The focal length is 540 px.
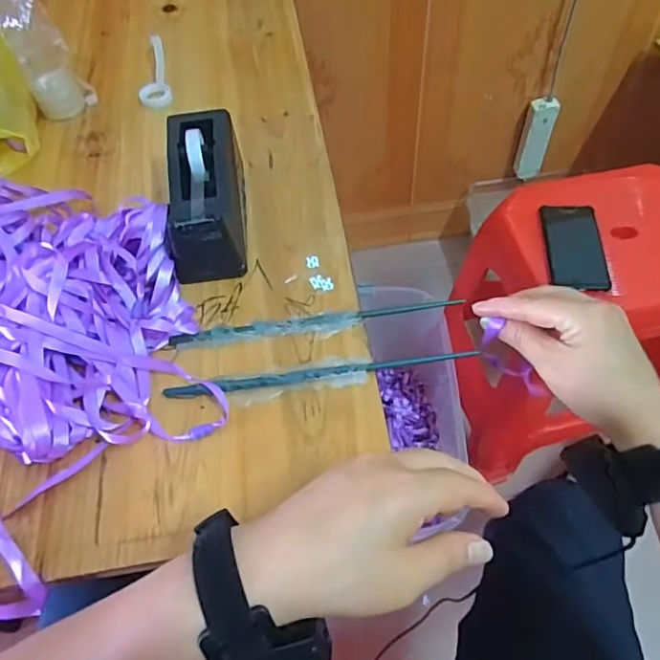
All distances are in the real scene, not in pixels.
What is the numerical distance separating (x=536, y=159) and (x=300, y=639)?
1185 millimetres

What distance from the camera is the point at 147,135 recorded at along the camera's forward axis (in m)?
0.581

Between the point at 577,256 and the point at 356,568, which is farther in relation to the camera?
the point at 577,256

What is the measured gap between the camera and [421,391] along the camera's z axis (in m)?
1.130

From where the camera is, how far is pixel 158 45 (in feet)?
2.078

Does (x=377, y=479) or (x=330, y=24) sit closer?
(x=377, y=479)

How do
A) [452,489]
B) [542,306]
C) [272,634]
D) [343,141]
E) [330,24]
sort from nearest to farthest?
[272,634] < [452,489] < [542,306] < [330,24] < [343,141]

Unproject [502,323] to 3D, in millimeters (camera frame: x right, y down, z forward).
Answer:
(133, -5, 411)

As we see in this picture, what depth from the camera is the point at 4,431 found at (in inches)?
14.95

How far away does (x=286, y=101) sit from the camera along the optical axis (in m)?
0.606

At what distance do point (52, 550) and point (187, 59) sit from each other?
567 mm

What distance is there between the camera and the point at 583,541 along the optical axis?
53.7 centimetres

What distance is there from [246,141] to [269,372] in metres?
0.288

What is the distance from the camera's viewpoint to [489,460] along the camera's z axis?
3.486ft

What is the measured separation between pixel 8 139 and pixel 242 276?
324 millimetres

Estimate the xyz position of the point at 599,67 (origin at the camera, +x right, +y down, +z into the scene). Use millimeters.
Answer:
(554, -540, 1101)

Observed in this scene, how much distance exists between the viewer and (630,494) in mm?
365

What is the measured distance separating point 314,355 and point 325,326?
0.027m

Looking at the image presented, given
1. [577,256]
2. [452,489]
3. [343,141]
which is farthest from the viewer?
[343,141]

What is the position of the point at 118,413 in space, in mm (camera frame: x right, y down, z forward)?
(-156, 62, 394)

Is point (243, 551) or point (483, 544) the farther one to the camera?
point (483, 544)

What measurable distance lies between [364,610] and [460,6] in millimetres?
1022

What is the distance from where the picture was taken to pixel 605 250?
0.778m
